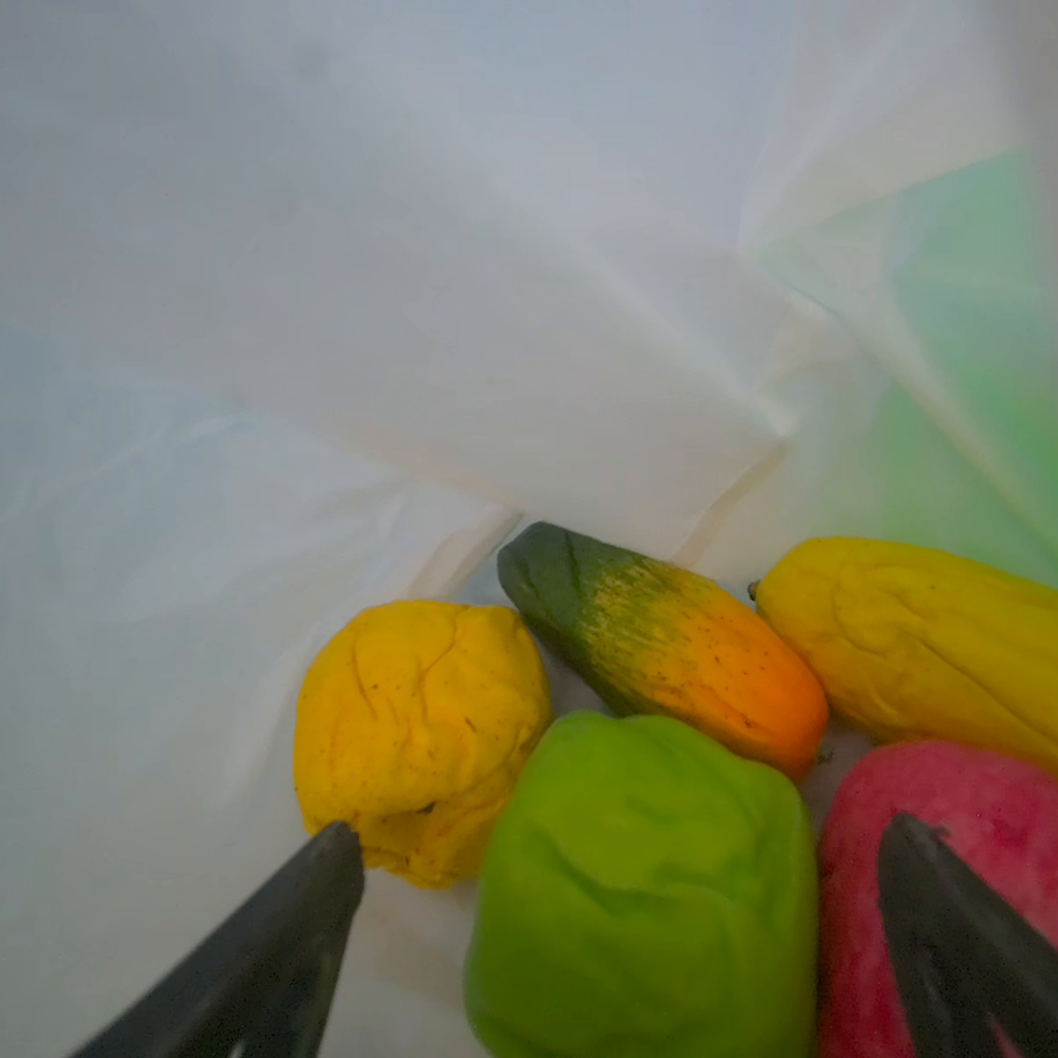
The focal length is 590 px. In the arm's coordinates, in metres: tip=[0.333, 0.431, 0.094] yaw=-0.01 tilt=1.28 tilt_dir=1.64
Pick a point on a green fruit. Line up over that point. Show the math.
Green fruit: at (639, 906)
Spot straight below the gripper: (634, 884)
Offset right in the image ≈ 0.001 m
Offset up in the image ≈ -0.004 m
Image right, in the arm's axes = (cos(yaw), sin(yaw)) = (cos(-0.01), sin(-0.01)) = (1.000, -0.010)
Image up, in the arm's axes = (-sin(yaw), cos(yaw)) = (0.010, 1.000)
Move = offset right × image right + offset up × image up = 0.001 × (1.000, -0.010) + (-0.004) × (0.010, 1.000) = (0.001, -0.004) m
Goal = tip + move = (0.333, 0.431) + (0.001, -0.004) = (0.334, 0.427) m
Length of the move = √(0.001² + (-0.004)²) = 0.004 m
Lined up before the move (within 0.02 m)? 0.004 < 0.02, so yes
